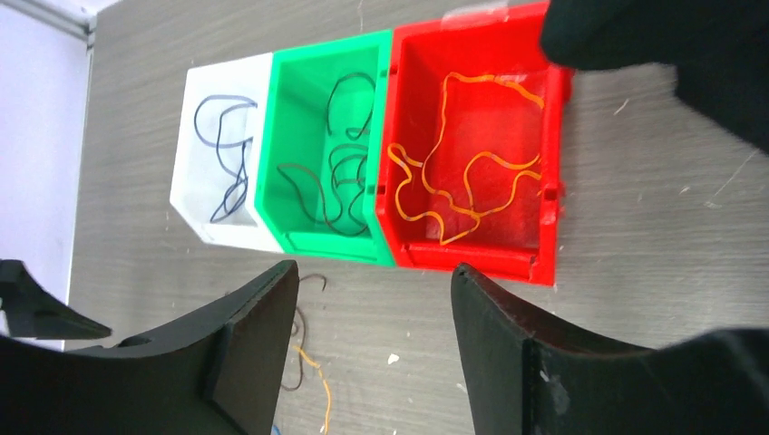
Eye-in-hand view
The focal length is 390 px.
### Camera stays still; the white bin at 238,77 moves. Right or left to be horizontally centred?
Right.

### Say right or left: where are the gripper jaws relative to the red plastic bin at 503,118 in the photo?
Left.

